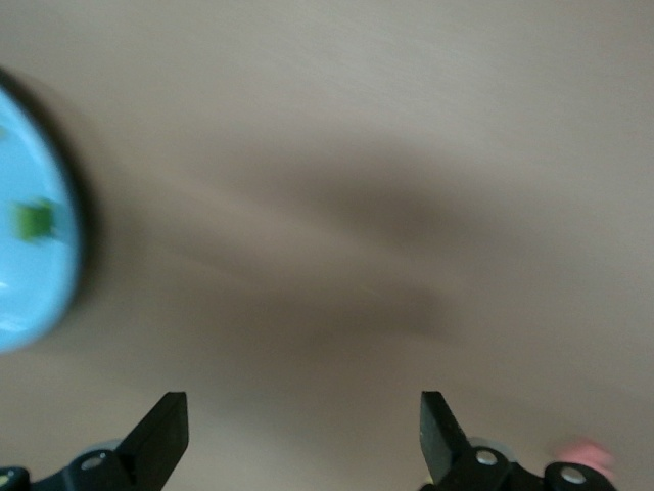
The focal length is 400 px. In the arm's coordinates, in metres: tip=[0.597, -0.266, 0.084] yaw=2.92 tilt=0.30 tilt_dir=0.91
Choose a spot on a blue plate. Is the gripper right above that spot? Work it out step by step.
Blue plate: pixel (31, 287)
Going straight down, the gripper lands at: (331, 299)
Gap right in the image ~ -0.199 m
Gap up in the image ~ 0.006 m
Image right, in the arm's axes = (cos(yaw), sin(yaw)) = (cos(2.92), sin(2.92)) = (-0.976, 0.220)
Image up, in the arm's axes = (-sin(yaw), cos(yaw)) = (-0.220, -0.976)
Move = gap right * image right + gap up * image up = -0.199 * (-0.976, 0.220) + 0.006 * (-0.220, -0.976) = (0.193, -0.050) m
Goal = tip + move = (0.597, -0.266) + (0.193, -0.050) = (0.790, -0.316) m
Length of the move = sqrt(0.193**2 + (-0.050)**2) = 0.199 m
Lined up (within 0.02 m)? 0.199 >= 0.02, so no
